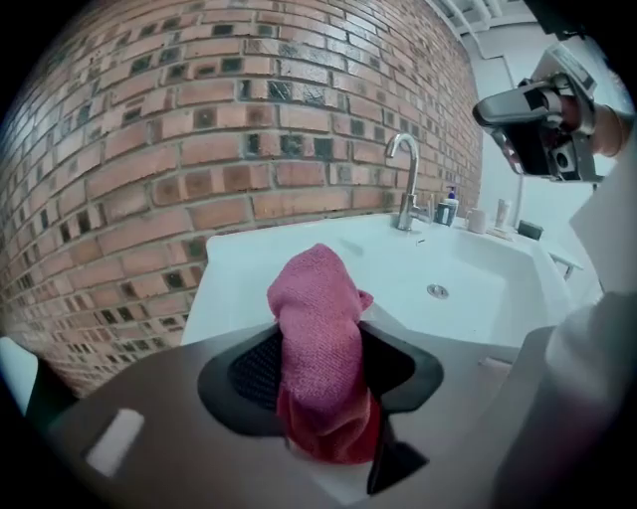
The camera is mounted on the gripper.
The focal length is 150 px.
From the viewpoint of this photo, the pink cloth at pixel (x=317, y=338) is 76mm away.
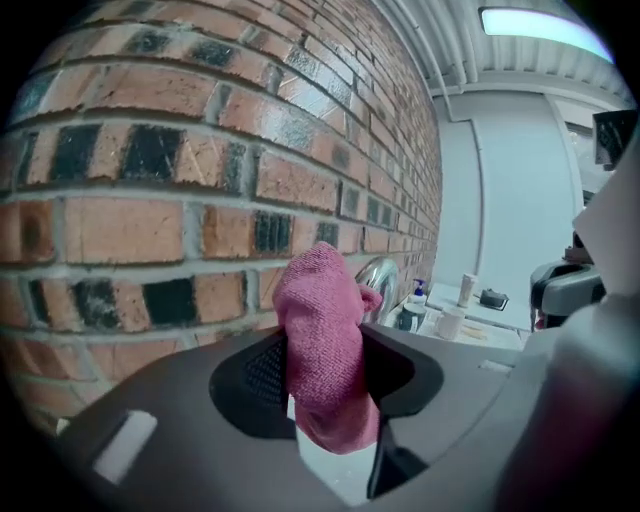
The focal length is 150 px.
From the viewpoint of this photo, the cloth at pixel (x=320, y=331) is 65mm away.
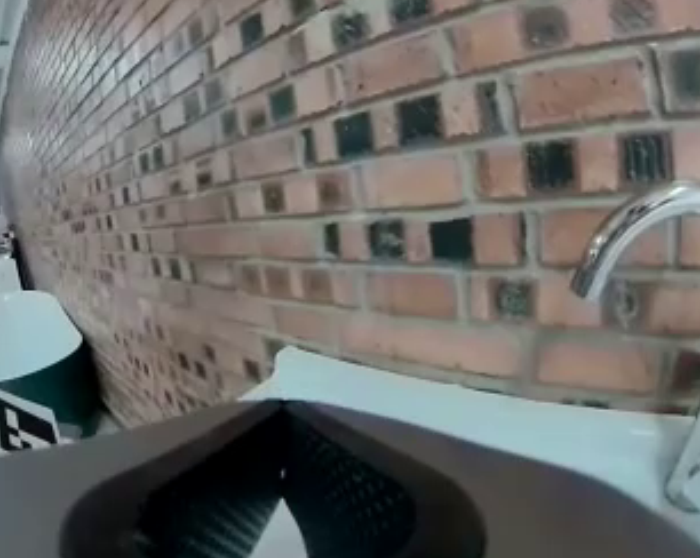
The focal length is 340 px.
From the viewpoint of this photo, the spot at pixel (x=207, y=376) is 741mm away.
